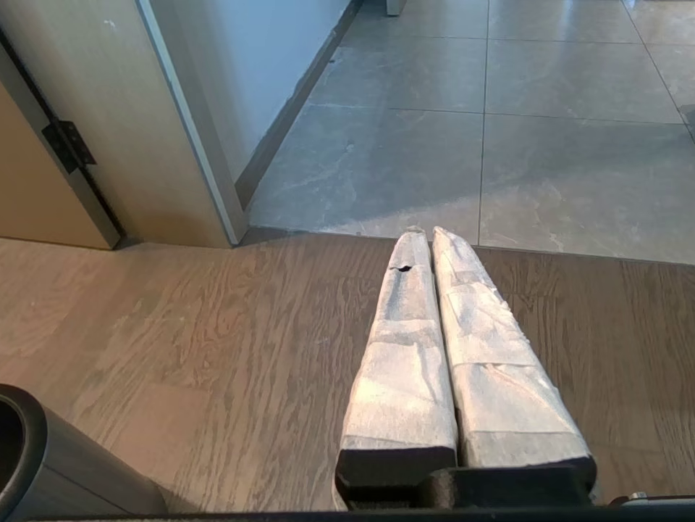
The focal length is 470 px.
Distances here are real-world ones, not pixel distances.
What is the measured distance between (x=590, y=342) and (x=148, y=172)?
0.946 m

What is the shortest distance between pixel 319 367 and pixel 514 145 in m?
0.879

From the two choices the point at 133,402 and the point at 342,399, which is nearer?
the point at 342,399

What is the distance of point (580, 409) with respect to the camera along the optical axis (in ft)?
2.504

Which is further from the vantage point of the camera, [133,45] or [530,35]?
[530,35]

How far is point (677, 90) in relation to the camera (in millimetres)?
1475

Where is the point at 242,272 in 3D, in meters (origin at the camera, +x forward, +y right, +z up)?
(1.062, -0.231, -0.028)

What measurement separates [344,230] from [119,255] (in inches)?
20.72

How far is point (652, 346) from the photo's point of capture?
832 millimetres

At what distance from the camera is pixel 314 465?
0.752m

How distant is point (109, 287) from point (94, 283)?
0.043 metres

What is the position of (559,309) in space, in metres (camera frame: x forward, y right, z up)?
(0.911, 0.432, -0.099)

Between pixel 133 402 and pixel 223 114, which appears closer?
pixel 133 402

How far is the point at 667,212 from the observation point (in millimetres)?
1075

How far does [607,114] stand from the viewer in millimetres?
1405

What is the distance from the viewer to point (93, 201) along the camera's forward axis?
1.070 m

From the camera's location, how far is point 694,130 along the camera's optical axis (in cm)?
130.4
